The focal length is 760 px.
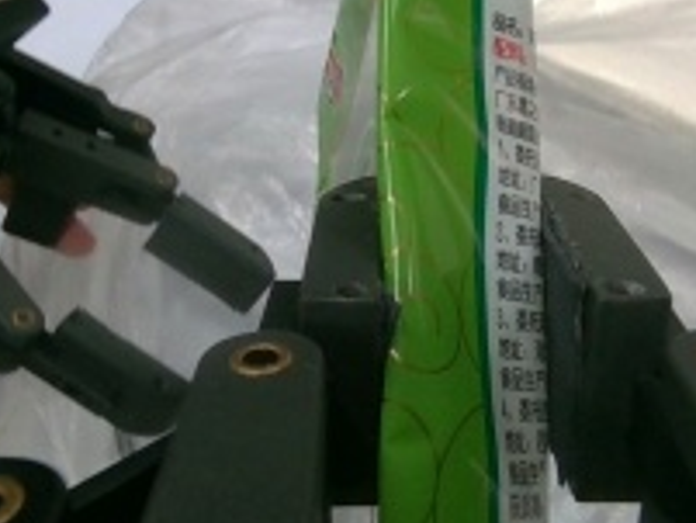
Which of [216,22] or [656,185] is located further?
[216,22]

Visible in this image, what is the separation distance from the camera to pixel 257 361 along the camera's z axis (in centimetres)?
7.6

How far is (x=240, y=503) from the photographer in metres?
0.056

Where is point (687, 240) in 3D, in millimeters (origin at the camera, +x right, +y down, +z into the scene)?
(106, -6, 227)

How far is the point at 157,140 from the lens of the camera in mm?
317

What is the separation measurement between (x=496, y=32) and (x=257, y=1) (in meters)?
0.198

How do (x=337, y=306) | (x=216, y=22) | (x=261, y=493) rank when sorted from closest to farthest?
(x=261, y=493) → (x=337, y=306) → (x=216, y=22)

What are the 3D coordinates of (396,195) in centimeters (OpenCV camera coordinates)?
(0.6, -0.8, 8.5)

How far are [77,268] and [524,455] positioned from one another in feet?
0.853

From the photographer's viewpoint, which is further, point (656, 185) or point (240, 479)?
point (656, 185)

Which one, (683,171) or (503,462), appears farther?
(683,171)

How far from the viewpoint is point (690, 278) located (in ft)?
0.727

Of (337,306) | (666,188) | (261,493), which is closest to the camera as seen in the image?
(261,493)

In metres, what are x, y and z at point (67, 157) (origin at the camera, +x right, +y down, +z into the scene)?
(-0.083, -0.031, 0.230)

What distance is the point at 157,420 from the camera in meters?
0.205

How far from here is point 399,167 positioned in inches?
3.37

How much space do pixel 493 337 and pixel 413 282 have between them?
0.011 m

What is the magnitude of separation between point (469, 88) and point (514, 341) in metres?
0.030

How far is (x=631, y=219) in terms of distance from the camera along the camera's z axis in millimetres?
238

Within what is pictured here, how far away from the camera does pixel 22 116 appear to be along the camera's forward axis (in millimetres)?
229

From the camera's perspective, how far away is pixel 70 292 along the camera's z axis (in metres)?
0.308

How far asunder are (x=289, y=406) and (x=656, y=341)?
38mm

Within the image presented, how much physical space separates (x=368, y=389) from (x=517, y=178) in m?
0.031
